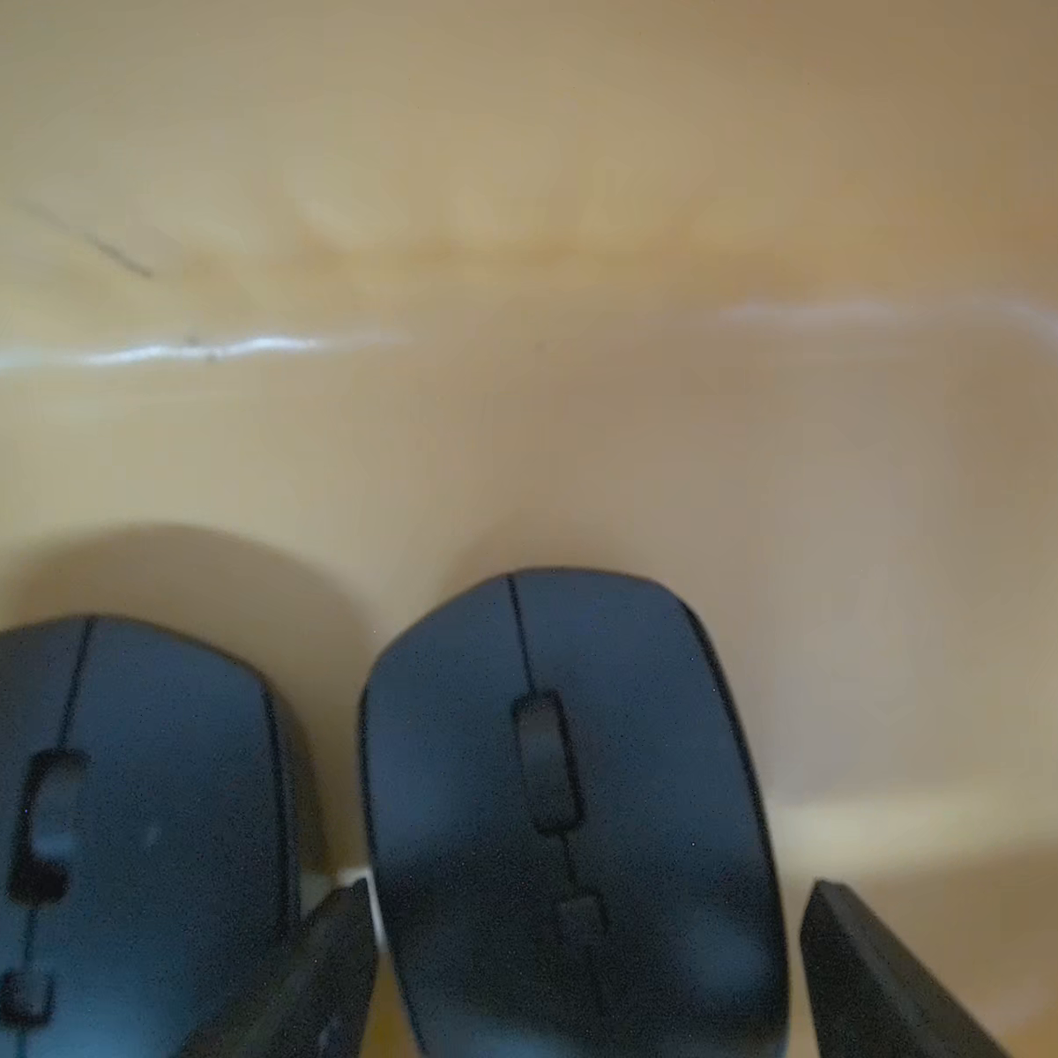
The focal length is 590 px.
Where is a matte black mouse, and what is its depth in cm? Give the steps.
Location: (573, 868)
Edge pixels: (371, 850), (759, 798)
Size in pixels = √((759 - 371)² + (850 - 798)²) = 391 px
Actual size ≈ 5.5 cm
Distance from the camera = focal length · actual size / size in pixels = 590 · 5.5 / 391 = 8.3 cm
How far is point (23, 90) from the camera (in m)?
0.079
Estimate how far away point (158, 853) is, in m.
0.081
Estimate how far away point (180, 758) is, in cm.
8.4
